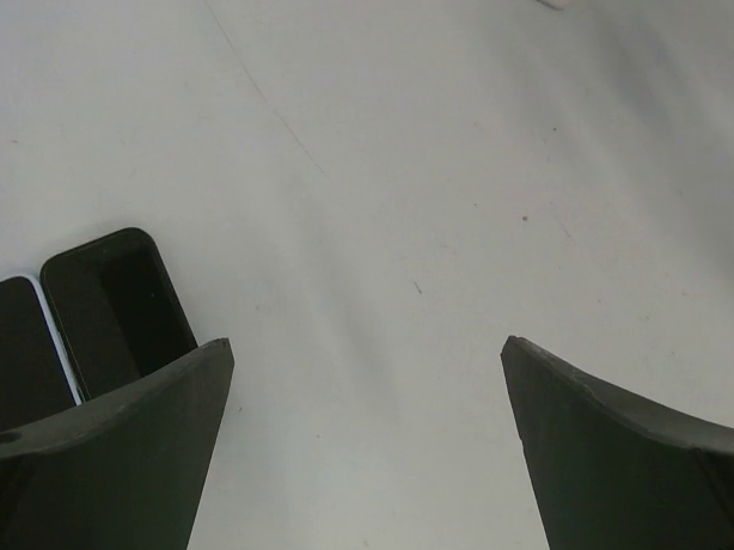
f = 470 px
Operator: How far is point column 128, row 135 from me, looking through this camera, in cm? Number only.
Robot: 34.5
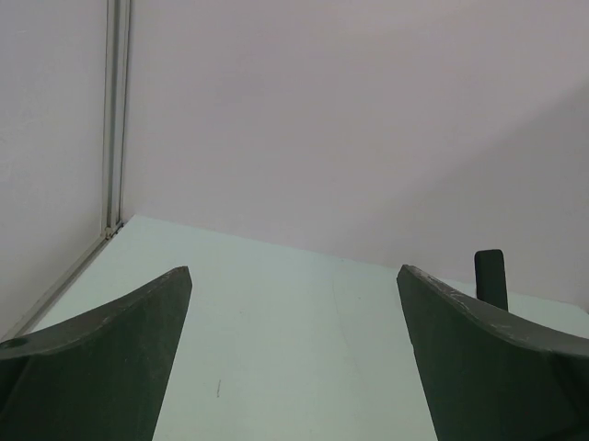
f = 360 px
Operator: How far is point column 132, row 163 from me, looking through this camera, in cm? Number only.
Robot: 70.2
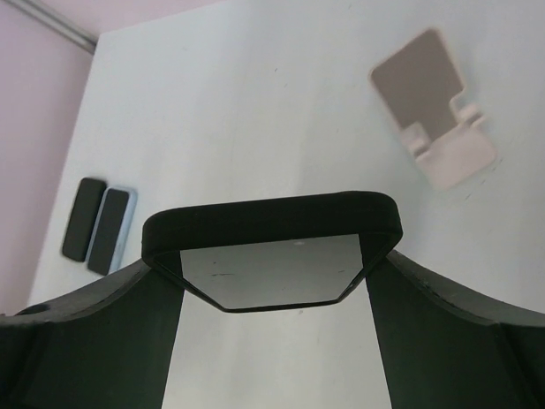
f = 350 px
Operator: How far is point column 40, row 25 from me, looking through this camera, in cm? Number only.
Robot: 70.1
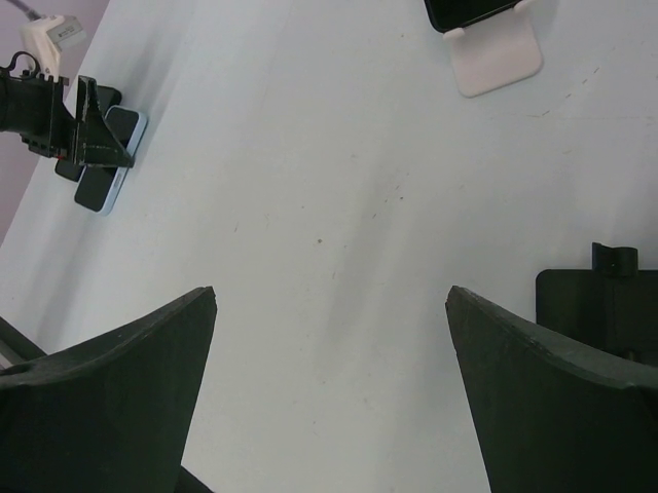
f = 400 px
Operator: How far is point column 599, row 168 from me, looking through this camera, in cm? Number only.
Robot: 28.3
